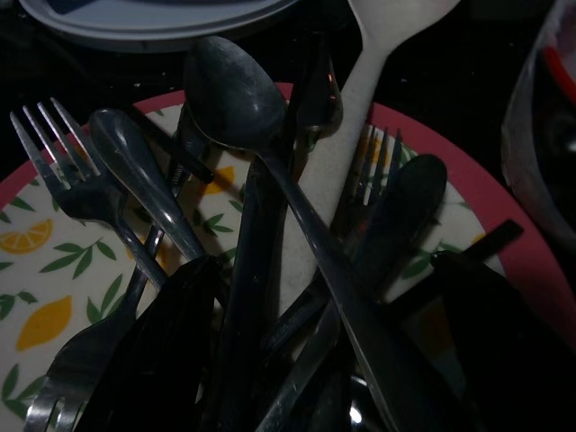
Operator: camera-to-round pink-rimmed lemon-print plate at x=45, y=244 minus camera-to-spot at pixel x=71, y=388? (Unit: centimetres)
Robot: 4.0
